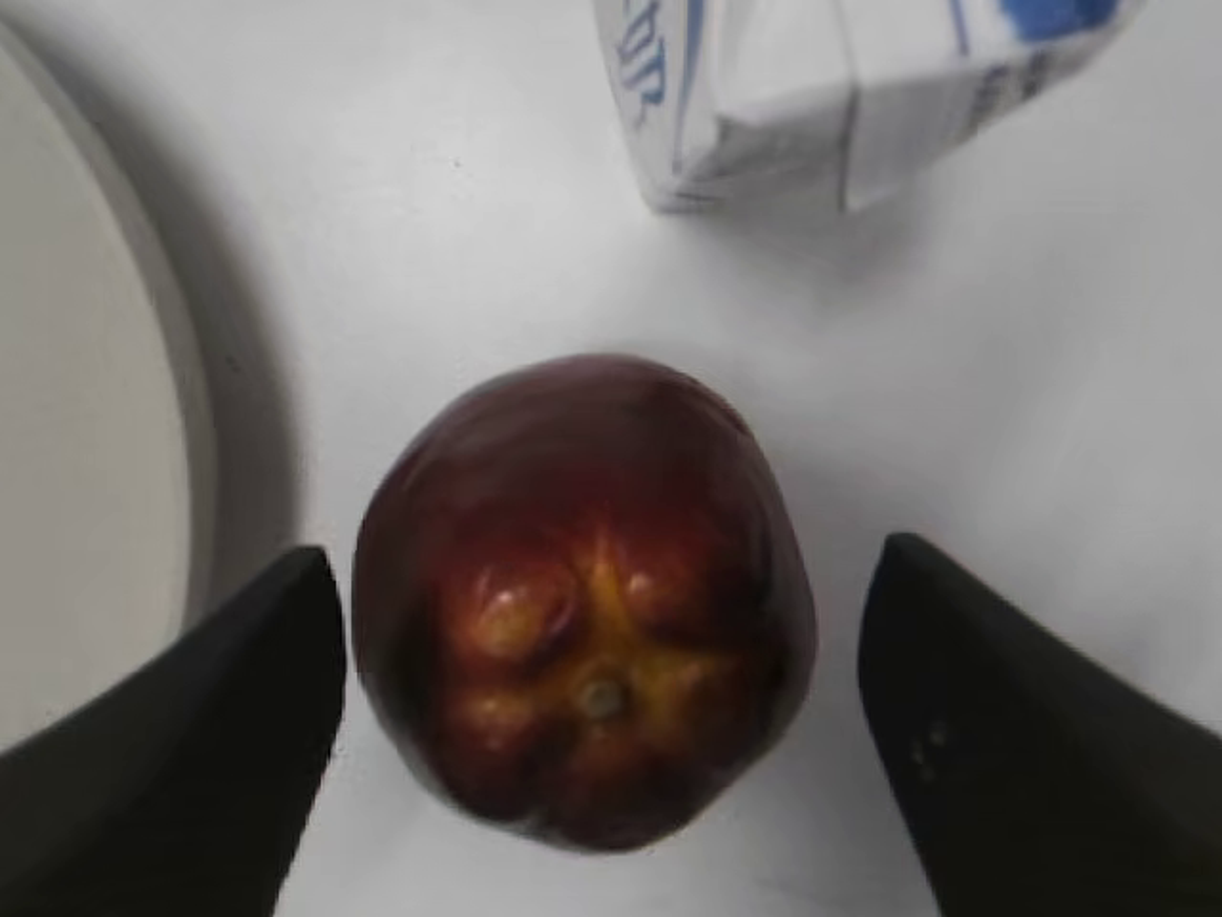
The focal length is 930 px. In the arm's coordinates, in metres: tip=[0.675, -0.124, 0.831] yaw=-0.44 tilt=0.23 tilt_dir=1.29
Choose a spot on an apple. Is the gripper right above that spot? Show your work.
Apple: at (581, 593)
Where the gripper would land: (606, 620)
Offset right in the image ≈ -0.001 m
Offset up in the image ≈ 0.015 m
Image right, in the arm's axes = (cos(yaw), sin(yaw)) = (cos(-0.44), sin(-0.44)) = (0.905, -0.426)
Image up, in the arm's axes = (-sin(yaw), cos(yaw)) = (0.426, 0.905)
Move = offset right × image right + offset up × image up = -0.001 × (0.905, -0.426) + 0.015 × (0.426, 0.905) = (0.005, 0.014) m
New position = tip + move = (0.675, -0.124) + (0.005, 0.014) = (0.680, -0.110) m
Distance to move = √(0.005² + 0.014²) = 0.015 m
Lined up (within 0.02 m)? 0.015 < 0.02, so yes
